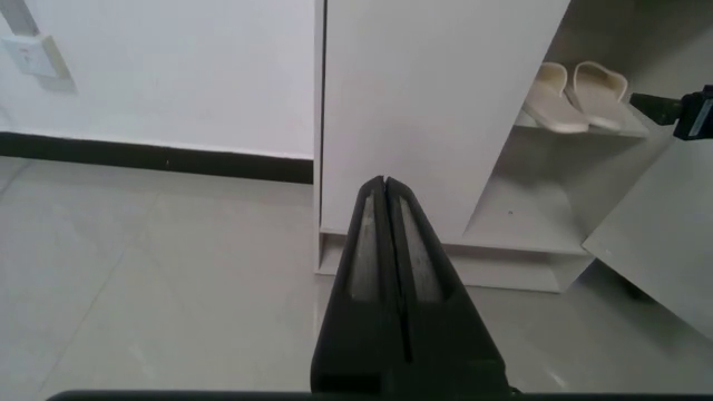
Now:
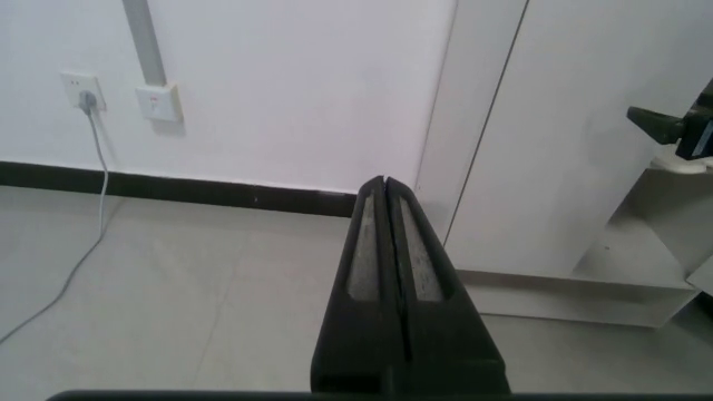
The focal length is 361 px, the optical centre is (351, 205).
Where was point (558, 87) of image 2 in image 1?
[382, 26]
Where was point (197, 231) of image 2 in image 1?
[98, 193]
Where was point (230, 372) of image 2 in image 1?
[102, 332]
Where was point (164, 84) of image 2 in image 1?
[35, 34]
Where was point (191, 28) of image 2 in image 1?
out of view
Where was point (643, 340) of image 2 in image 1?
[548, 306]
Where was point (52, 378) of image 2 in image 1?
out of view
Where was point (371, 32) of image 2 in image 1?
out of view
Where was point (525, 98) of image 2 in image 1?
[348, 40]
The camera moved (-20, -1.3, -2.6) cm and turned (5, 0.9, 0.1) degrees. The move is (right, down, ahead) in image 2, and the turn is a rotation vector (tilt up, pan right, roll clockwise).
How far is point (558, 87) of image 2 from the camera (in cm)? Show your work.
Same point in image 1: (382, 26)
Lens distortion: small
Without the rotation = (382, 26) rotated by (-5, -0.9, -0.1) degrees = (375, 64)
Disparity in x = 375 - 558 = -183 px
Pixels from centre = 375 - 351 = 24 px
Depth = (focal length * move right - pixels from centre * move ahead) / disparity = (361 * (-20) - 24 * (-2.6)) / (-183) = (-7220 - (-62.4)) / (-183) = -7157.6 / (-183) = 39.1 cm
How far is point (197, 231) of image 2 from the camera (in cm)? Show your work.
Same point in image 1: (98, 193)
Lens distortion: small
Without the rotation = (98, 193) rotated by (-5, -0.9, -0.1) degrees = (89, 225)
Disparity in x = 89 - 197 = -108 px
Pixels from centre = 89 - 351 = -262 px
Depth = (focal length * move right - pixels from centre * move ahead) / disparity = (361 * (-20) - (-262) * (-2.6)) / (-108) = (-7220 - 681.2) / (-108) = -7901.2 / (-108) = 73.2 cm
